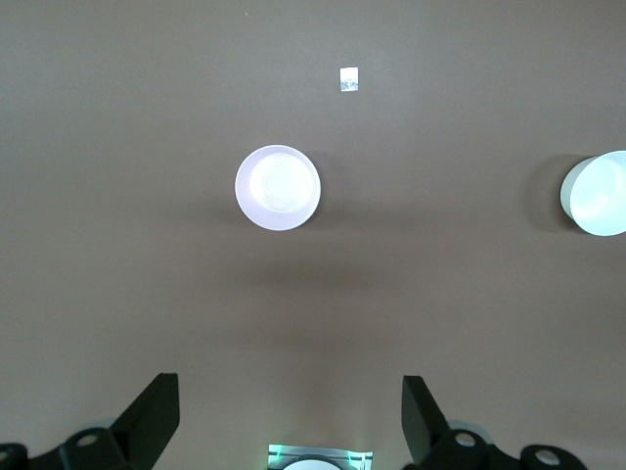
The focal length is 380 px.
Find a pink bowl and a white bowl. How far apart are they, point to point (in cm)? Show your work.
Pink bowl: at (278, 187), depth ≈ 56.4 cm
White bowl: at (597, 193), depth ≈ 55.1 cm
Difference in the image plane ≈ 46.9 cm
Depth difference = 56.4 − 55.1 = 1.3 cm
Distance = √(difference in the image plane² + depth difference²) = √(46.9² + 1.3²) = 46.9 cm
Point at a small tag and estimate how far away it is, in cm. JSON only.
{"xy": [349, 80], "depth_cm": 52.6}
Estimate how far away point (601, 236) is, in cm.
57.3
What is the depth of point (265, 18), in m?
0.506
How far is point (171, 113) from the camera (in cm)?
54.5
